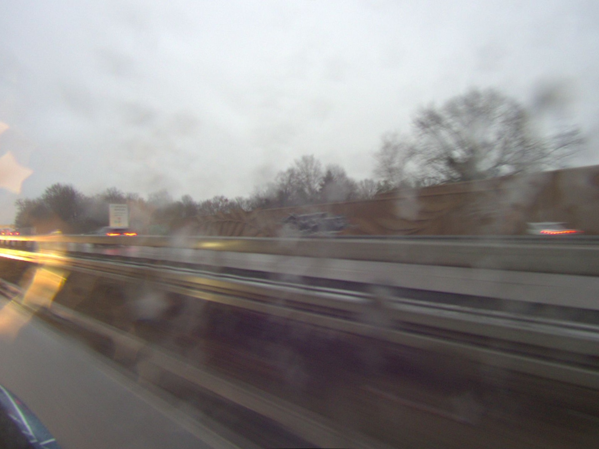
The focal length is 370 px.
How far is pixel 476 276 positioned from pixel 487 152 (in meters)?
31.8

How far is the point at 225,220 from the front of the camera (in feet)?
140

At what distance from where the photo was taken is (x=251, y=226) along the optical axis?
37.7 metres

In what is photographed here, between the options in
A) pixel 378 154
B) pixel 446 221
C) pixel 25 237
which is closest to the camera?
pixel 25 237

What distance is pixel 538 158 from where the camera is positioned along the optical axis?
33.4 metres

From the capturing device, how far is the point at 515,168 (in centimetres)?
3480

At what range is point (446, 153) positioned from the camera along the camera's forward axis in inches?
1513

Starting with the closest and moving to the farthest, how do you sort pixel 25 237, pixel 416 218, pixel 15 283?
pixel 15 283 → pixel 25 237 → pixel 416 218

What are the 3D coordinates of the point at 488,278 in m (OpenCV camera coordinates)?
(1.41, 0.39, 2.73)

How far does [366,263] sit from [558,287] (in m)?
1.53

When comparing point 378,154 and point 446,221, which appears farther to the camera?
point 378,154

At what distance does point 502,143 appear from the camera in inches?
1520

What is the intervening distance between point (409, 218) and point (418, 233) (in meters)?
1.08

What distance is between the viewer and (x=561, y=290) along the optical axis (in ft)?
8.63

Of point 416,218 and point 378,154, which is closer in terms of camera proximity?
point 416,218

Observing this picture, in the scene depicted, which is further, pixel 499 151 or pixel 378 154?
pixel 378 154

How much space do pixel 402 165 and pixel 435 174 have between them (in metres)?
9.45

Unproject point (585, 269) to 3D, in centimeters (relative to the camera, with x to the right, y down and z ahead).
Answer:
(181, 28, 230)

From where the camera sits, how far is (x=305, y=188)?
262ft

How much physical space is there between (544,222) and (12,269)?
17933 mm

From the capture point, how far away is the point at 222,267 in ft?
42.4

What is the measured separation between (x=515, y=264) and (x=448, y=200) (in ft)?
60.4

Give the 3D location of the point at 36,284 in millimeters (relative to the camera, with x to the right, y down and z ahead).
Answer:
(-7149, 1584, 10475)
